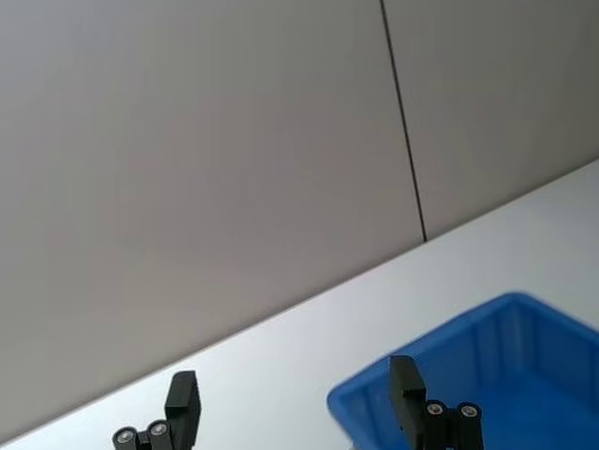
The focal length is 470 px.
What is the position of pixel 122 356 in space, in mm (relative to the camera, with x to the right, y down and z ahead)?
(-189, 140, 496)

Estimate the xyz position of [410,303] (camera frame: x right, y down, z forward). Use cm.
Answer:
(11.7, 8.3, 50.4)

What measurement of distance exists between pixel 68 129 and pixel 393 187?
0.363 metres

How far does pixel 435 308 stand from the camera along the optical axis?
1.602 feet

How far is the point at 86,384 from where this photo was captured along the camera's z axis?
48.5cm

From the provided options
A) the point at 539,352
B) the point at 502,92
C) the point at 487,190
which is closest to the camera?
the point at 539,352

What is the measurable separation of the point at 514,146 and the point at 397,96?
0.645 ft

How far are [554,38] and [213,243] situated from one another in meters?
0.494

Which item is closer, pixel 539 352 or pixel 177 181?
pixel 539 352

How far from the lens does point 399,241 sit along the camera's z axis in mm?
603

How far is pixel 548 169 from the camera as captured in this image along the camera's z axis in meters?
0.668

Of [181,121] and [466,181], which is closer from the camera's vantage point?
[181,121]

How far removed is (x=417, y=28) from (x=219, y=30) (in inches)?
8.89

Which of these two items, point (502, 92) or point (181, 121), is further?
point (502, 92)

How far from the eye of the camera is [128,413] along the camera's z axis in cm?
44.9

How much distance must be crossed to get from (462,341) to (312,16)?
1.117 feet

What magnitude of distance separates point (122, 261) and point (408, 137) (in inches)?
13.86

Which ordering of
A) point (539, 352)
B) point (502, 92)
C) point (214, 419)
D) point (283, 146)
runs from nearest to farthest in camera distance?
1. point (539, 352)
2. point (214, 419)
3. point (283, 146)
4. point (502, 92)

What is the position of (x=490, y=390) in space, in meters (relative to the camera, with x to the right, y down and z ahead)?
(0.150, 0.130, 0.375)

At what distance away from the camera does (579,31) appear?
610mm

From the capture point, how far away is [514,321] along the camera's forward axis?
1.209ft

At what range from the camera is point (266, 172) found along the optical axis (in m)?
0.507

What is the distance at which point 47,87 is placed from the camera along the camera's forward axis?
40.2 centimetres
